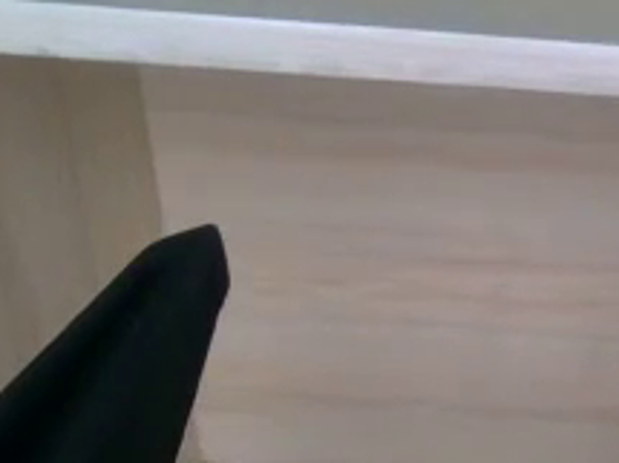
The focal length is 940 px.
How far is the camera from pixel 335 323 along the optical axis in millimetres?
975

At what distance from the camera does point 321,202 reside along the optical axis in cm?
89.7

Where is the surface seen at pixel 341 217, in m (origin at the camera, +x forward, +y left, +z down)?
(0.901, -0.032, -0.011)

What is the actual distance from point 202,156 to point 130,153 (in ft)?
0.224

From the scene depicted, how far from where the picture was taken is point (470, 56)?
0.318 metres

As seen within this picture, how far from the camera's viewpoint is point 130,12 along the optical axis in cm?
33.4

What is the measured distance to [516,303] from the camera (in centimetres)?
92.5

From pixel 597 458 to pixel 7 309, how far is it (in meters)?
0.657

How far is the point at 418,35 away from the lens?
0.318 meters

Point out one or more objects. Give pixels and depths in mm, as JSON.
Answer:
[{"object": "counter", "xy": [329, 33], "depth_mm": 323}]

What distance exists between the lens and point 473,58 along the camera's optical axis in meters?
0.317

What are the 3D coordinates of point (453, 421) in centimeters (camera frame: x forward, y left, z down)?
(102.7, -15.8, 21.2)

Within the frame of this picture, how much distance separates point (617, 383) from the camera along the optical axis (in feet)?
3.154

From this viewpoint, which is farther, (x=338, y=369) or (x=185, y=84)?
(x=338, y=369)

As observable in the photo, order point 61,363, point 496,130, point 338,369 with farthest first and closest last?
1. point 338,369
2. point 496,130
3. point 61,363

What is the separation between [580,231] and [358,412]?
1.093 ft

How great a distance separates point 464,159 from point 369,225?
0.115 metres

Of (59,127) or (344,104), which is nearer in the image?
(59,127)
